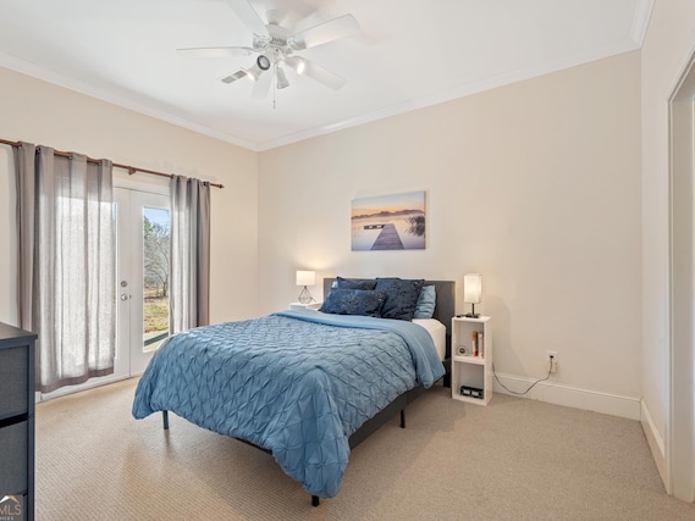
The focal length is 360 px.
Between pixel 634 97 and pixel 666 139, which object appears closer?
pixel 666 139

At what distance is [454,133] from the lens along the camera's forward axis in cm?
366

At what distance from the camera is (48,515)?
172cm

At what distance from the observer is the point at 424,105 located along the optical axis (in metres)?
3.81

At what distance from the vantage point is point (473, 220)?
3.56 m

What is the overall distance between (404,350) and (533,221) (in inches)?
67.2

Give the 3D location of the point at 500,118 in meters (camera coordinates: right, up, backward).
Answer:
(1.42, 1.33, -3.42)

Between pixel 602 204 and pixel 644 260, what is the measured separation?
0.53 meters

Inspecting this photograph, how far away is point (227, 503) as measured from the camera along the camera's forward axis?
184 centimetres

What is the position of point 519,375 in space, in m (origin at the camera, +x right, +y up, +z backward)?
(1.56, -1.05, -3.34)

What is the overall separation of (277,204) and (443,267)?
2.53m

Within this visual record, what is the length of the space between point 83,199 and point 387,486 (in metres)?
3.52

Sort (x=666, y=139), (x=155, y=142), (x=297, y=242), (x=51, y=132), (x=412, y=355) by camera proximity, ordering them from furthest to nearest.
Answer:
(x=297, y=242)
(x=155, y=142)
(x=51, y=132)
(x=412, y=355)
(x=666, y=139)

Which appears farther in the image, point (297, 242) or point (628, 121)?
point (297, 242)

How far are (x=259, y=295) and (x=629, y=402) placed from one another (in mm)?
4251

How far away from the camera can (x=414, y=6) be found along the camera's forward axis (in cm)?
243

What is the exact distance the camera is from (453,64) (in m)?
3.16

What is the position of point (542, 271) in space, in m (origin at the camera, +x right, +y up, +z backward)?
(1.71, -0.10, -3.22)

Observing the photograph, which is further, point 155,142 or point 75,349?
point 155,142

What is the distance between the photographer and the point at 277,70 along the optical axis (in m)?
2.73

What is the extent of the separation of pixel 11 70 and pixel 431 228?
4016 mm

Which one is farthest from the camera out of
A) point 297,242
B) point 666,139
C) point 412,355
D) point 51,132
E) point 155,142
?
point 297,242

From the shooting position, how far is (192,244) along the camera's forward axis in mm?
4248
